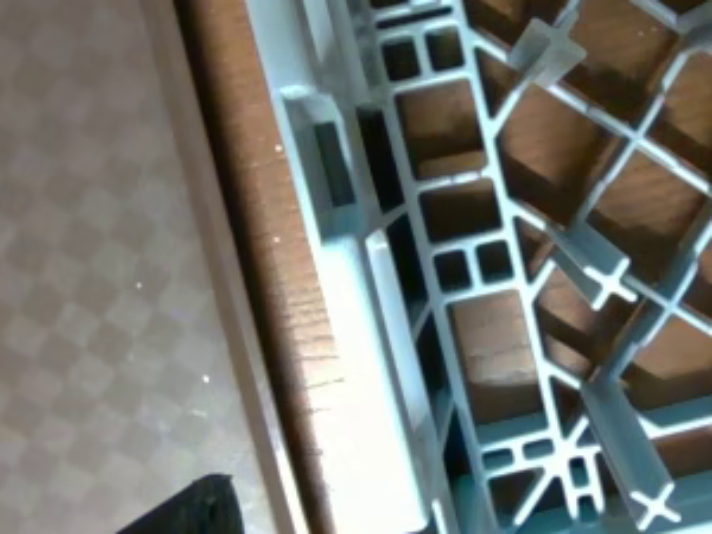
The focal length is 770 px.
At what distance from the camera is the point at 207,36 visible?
255 mm

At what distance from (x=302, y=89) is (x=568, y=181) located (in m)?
0.120

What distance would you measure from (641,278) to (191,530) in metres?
0.197

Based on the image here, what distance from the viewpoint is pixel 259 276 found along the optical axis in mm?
265

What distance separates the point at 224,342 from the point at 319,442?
0.153 feet

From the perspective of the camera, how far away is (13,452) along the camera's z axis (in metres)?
0.287

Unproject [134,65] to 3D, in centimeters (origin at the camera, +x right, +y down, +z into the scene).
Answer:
(-6.8, -6.4, 25.9)

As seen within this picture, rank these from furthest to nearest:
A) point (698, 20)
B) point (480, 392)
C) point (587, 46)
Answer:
point (480, 392), point (587, 46), point (698, 20)

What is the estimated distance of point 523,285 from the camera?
0.776 ft

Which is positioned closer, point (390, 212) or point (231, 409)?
point (390, 212)

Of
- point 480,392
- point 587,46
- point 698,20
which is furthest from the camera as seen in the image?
point 480,392

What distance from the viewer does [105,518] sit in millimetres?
286

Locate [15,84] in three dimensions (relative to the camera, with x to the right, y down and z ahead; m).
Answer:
(-0.105, -0.058, 0.266)

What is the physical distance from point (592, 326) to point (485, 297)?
3.8 centimetres

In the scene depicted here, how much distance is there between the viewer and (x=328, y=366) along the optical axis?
26.6 cm

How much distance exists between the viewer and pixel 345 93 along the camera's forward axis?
179mm

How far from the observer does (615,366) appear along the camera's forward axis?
237 millimetres

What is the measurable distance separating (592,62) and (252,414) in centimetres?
16.2

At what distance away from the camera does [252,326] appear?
0.267 m

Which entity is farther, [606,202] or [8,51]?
[8,51]

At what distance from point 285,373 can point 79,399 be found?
70mm

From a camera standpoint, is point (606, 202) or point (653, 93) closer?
point (653, 93)

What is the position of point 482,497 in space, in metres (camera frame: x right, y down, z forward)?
(0.042, 0.075, 0.248)
